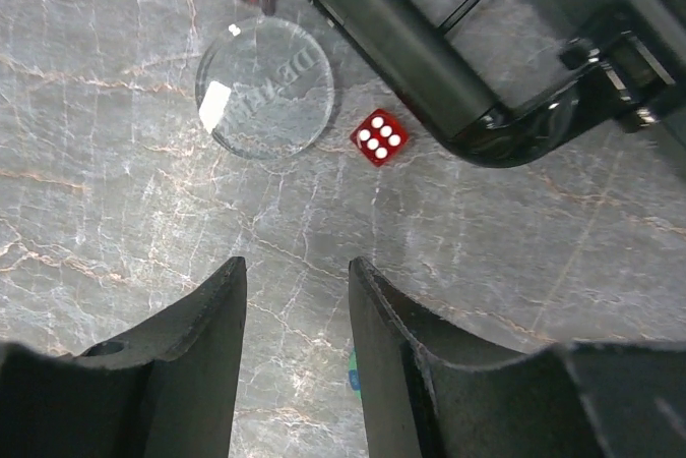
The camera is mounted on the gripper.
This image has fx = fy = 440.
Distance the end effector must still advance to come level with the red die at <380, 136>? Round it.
around 0.05 meters
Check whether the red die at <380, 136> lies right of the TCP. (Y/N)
Y
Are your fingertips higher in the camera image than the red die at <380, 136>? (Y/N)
N
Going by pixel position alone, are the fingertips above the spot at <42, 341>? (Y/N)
Y
